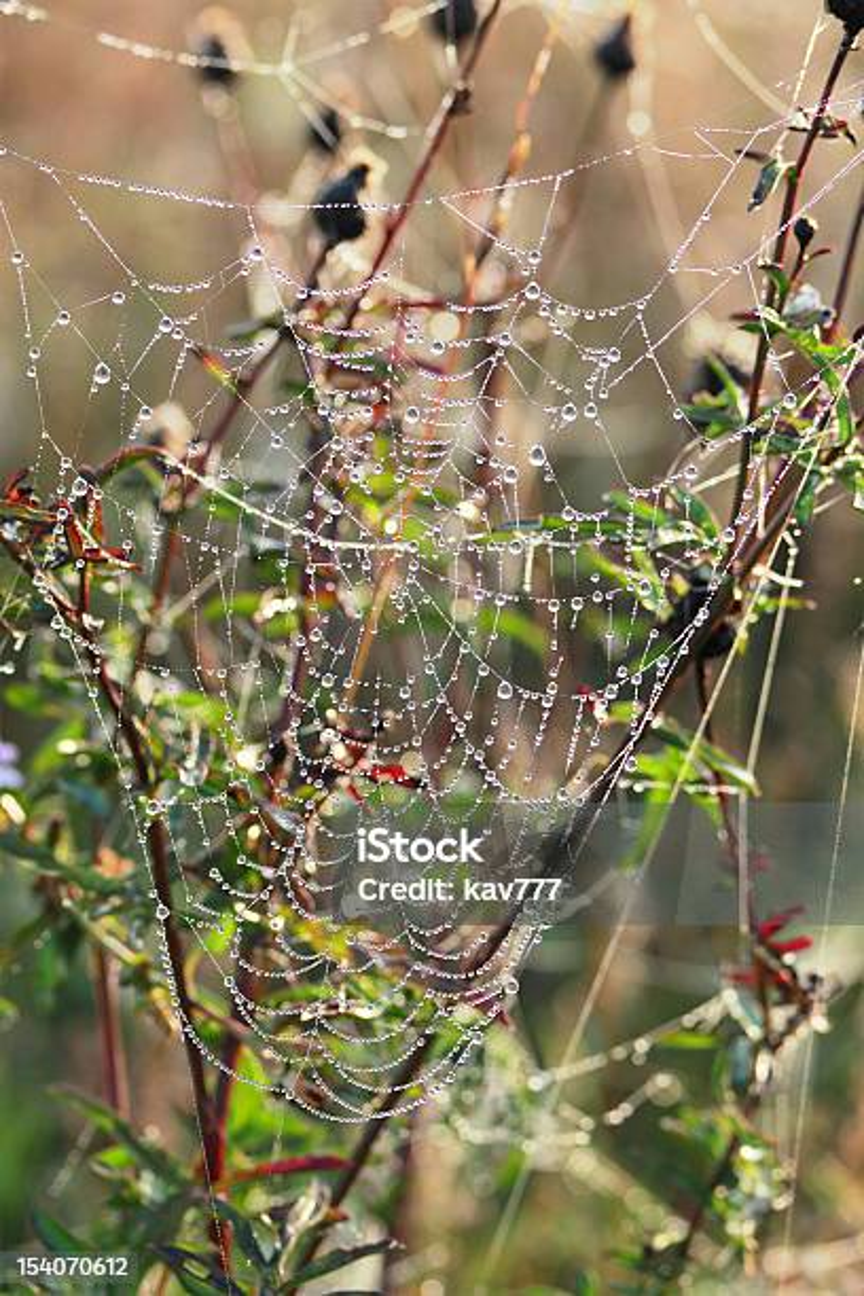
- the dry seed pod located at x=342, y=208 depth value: 17.0 in.
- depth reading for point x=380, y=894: 18.3 in.
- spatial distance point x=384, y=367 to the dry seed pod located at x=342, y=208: 1.1 in.
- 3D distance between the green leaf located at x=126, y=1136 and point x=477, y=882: 3.1 in.
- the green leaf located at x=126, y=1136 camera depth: 17.8 in.
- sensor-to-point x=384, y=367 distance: 17.1 in.
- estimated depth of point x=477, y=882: 18.4 in.
